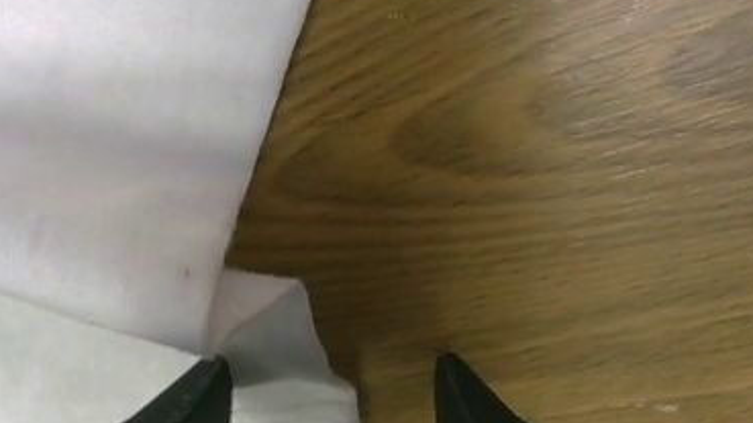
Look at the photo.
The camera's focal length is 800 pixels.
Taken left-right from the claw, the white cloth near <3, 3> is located 2 inches to the left.
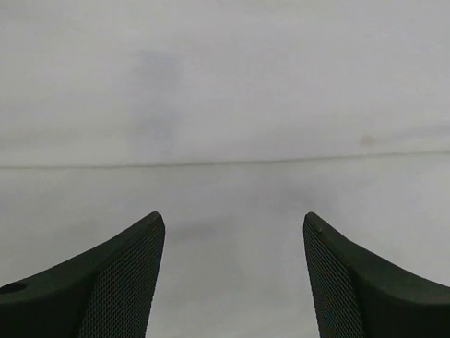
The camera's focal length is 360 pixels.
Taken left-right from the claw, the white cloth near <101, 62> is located 3 inches to the left.
